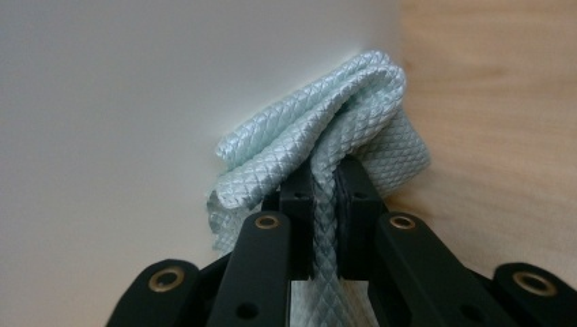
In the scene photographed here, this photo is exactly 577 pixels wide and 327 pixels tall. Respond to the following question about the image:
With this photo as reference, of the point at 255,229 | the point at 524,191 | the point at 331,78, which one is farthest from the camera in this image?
the point at 524,191

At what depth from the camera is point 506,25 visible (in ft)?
0.575

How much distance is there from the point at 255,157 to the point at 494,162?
4.46 inches

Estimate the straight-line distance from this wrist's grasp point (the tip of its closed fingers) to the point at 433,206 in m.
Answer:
0.062

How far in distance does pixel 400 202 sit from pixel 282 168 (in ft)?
0.256

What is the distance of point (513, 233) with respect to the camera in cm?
11.7

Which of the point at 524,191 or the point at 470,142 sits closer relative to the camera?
the point at 524,191

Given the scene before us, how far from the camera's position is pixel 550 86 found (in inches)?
5.69

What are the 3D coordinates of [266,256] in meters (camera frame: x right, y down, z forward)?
(-0.004, 0.019, 0.059)

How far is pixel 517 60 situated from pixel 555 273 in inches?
4.44

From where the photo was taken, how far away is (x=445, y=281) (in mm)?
51

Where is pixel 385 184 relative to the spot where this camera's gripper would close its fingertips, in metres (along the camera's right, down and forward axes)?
(0.029, 0.002, 0.001)

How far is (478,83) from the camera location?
160 millimetres

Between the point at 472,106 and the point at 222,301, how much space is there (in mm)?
159

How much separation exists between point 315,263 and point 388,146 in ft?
0.169

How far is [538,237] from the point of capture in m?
0.113

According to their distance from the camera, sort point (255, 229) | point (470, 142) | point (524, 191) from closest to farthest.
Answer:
point (255, 229) → point (524, 191) → point (470, 142)

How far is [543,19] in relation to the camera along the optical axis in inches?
6.61

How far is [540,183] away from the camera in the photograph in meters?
0.123

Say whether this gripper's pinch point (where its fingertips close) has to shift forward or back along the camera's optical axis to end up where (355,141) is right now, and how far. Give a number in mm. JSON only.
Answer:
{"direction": "back", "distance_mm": 19}

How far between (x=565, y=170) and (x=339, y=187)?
0.351 ft

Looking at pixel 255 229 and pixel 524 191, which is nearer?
pixel 255 229

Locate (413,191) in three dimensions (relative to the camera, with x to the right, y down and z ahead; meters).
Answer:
(0.060, 0.013, 0.141)

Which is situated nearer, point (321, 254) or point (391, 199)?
point (321, 254)

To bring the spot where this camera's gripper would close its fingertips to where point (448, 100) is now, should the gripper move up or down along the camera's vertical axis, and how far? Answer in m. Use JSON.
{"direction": "up", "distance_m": 0.041}

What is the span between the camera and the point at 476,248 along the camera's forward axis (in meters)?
0.118

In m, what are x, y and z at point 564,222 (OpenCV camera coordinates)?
(0.106, 0.023, 0.113)
